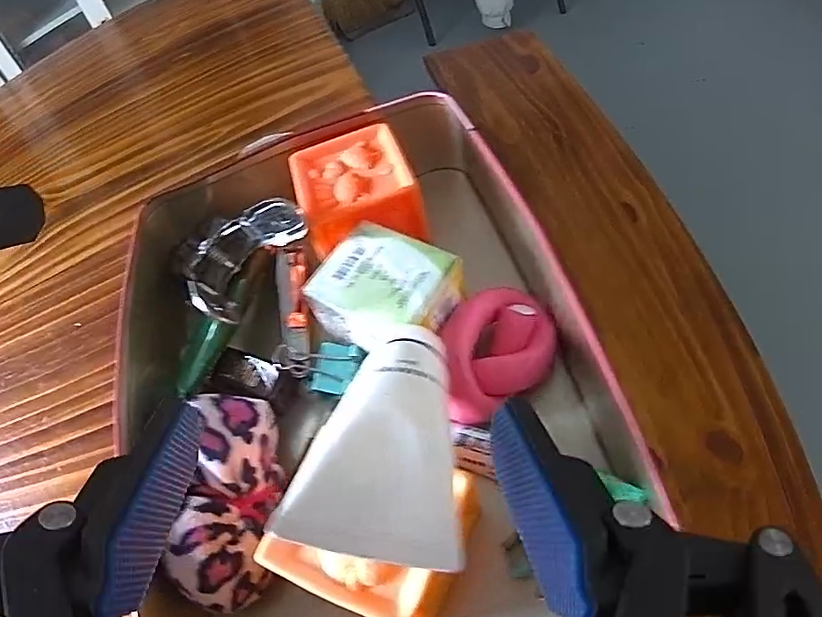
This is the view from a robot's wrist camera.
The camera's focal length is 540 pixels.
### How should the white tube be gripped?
gently, across its sides

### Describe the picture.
A gripper reaches over a pink-rimmed bin of assorted small items, including a white tube, orange blocks and a pink ring-like object, on a wooden surface.

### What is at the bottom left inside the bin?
a leopard-print fabric item

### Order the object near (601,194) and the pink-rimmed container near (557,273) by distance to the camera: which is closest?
The pink-rimmed container.

